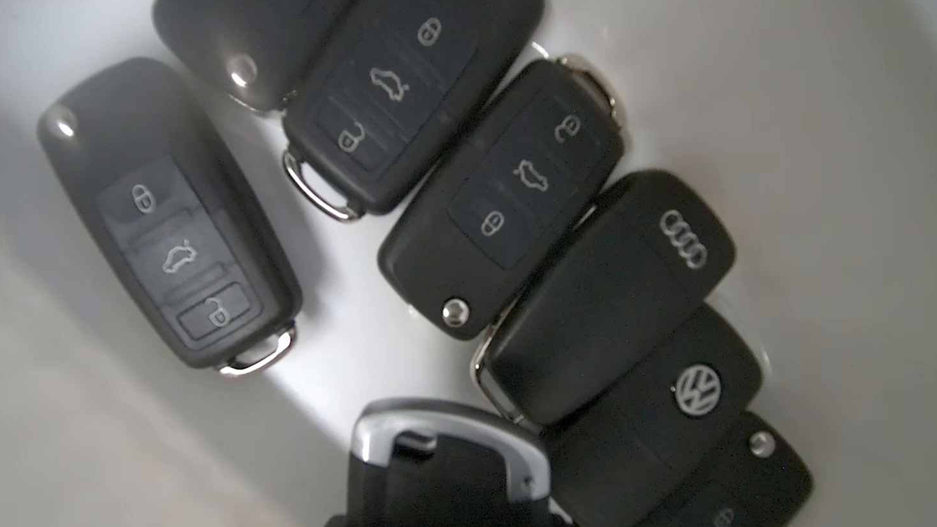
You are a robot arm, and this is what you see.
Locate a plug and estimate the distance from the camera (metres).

no plug visible

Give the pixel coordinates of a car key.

(448, 473)

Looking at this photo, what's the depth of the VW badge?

approx. 0.111 m

